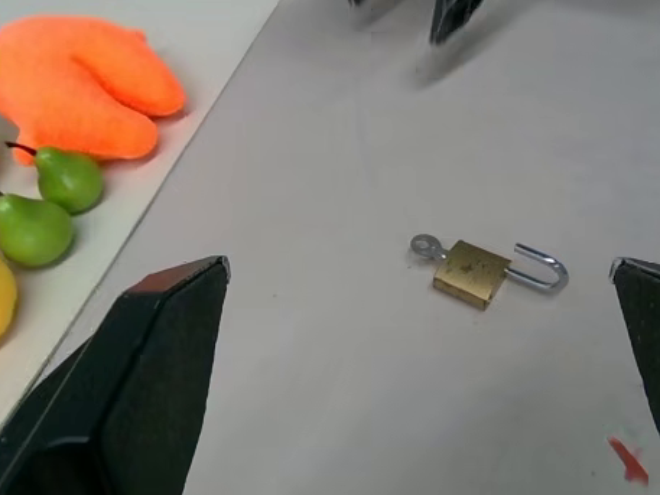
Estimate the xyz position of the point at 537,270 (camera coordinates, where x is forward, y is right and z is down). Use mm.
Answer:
(213, 80, 9)

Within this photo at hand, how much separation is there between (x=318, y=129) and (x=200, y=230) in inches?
2.97

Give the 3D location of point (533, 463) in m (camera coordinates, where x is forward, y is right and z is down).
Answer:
(0.172, 0.063, 0.067)

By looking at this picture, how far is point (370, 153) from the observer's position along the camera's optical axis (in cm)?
26.1

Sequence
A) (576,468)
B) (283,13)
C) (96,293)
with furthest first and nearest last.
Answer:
(283,13), (96,293), (576,468)

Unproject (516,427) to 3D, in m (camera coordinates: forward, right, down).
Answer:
(0.179, 0.060, 0.058)

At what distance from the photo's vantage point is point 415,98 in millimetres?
277

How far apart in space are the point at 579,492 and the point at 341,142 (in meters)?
0.175

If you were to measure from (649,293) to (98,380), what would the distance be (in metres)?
0.082

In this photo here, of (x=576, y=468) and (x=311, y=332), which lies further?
(x=311, y=332)

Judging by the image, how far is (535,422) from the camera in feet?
0.589

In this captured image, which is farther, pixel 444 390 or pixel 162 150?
pixel 162 150

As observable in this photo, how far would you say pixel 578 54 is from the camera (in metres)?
0.277

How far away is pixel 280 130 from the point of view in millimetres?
279

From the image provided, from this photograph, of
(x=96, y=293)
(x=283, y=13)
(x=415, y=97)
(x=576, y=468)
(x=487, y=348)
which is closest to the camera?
(x=576, y=468)

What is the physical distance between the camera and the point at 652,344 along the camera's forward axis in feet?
0.288

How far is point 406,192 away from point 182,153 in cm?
11.1

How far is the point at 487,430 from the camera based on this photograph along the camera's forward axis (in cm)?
18.1

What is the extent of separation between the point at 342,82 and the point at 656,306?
0.231m

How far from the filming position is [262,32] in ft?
1.081

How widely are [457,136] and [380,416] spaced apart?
0.134m

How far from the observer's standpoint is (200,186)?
26.4cm

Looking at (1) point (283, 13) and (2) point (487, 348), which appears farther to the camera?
(1) point (283, 13)
